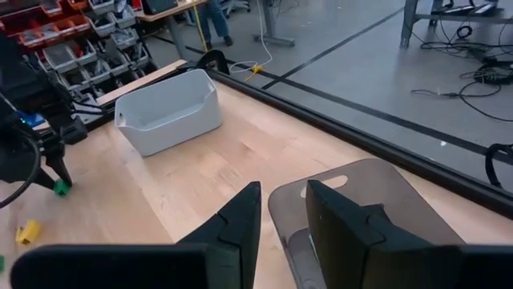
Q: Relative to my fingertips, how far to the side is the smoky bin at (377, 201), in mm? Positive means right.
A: 123
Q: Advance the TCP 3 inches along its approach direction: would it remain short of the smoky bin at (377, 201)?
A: Yes
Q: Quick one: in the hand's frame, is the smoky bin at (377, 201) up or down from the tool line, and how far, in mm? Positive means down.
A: 104
